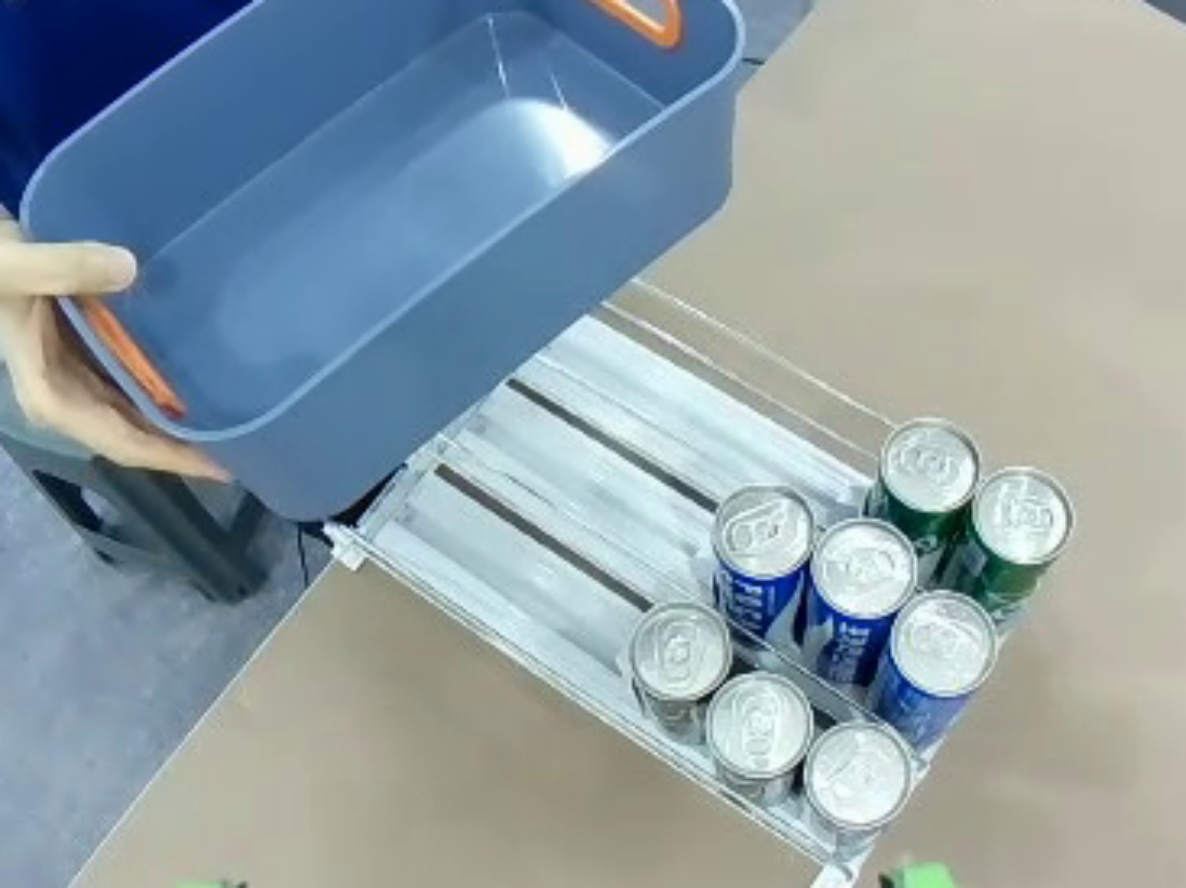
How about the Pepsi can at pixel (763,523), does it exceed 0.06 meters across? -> No
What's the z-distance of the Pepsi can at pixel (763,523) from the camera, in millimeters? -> 568 millimeters
